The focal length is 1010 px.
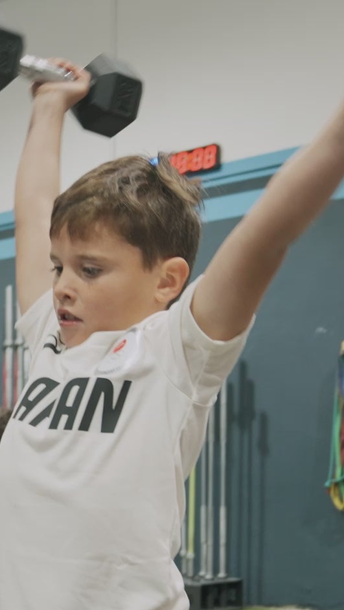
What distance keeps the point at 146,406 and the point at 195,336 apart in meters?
0.10

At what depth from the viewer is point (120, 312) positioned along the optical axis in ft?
3.89

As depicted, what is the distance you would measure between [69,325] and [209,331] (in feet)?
0.67

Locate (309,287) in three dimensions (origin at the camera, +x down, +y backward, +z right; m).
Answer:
(-0.09, -5.37, 0.72)

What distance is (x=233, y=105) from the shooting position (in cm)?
581

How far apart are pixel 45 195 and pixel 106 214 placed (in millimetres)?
308

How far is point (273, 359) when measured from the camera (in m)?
5.47

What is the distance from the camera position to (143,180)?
1217 mm

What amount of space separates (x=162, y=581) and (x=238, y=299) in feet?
1.03

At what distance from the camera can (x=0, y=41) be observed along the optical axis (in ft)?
4.90

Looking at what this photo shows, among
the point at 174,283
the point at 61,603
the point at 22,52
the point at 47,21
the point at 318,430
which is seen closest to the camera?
the point at 61,603

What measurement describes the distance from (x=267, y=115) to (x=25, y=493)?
15.5 feet

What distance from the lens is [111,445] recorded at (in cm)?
109

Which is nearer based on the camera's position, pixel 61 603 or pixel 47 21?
pixel 61 603

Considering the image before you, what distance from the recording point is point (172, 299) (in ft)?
4.13

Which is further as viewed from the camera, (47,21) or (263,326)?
(47,21)

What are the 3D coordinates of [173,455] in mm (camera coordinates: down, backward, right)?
(165, -1106, 1)

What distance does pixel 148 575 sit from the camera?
1.06 m

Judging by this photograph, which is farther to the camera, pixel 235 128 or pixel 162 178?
pixel 235 128

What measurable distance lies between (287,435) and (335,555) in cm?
67

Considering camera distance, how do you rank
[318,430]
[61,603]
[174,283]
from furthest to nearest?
[318,430], [174,283], [61,603]

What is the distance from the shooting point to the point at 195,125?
235 inches

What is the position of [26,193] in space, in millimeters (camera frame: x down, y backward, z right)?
(-159, -1455, -209)
